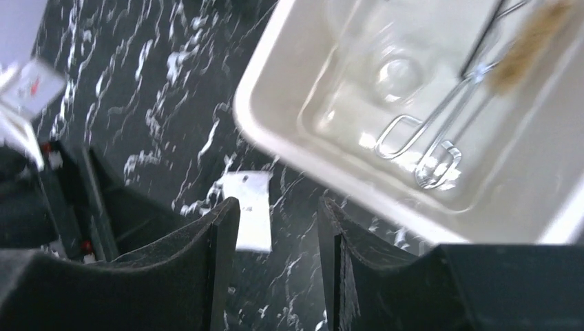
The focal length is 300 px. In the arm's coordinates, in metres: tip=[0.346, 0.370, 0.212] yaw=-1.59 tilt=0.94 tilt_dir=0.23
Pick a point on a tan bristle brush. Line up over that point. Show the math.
Tan bristle brush: pixel (544, 24)
Spot straight below the gripper: (336, 188)
Offset right in the image ≈ 0.190 m
Offset up in the image ≈ 0.149 m
Image right, in the arm's axes = (cos(yaw), sin(yaw)) = (cos(-1.59), sin(-1.59)) = (-0.019, -1.000)
Image up, in the arm's axes = (-sin(yaw), cos(yaw)) = (1.000, -0.019)
Move = offset right × image right + offset up × image up = 0.190 × (-0.019, -1.000) + 0.149 × (1.000, -0.019) = (0.145, -0.193) m
Goal = tip + move = (0.346, 0.370) + (0.145, -0.193) = (0.491, 0.177) m
Distance to move = √(0.145² + (-0.193)²) = 0.241 m
Lined up to begin with (within 0.02 m)? 0.241 ≥ 0.02, so no
